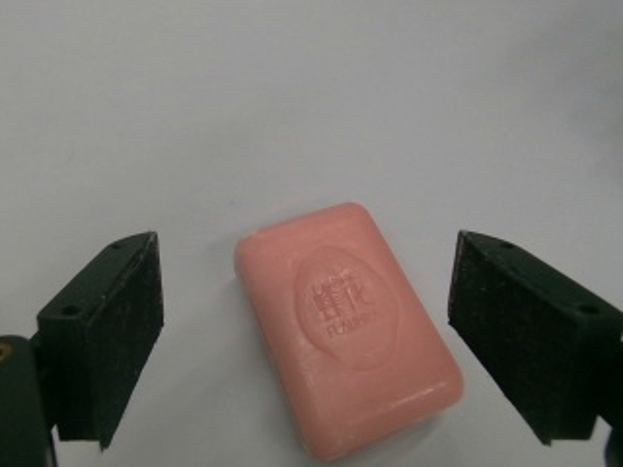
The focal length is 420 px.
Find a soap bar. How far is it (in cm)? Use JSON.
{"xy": [359, 353], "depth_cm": 12.5}
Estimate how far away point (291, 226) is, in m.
0.15
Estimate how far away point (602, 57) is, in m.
0.24
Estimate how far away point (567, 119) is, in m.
0.22
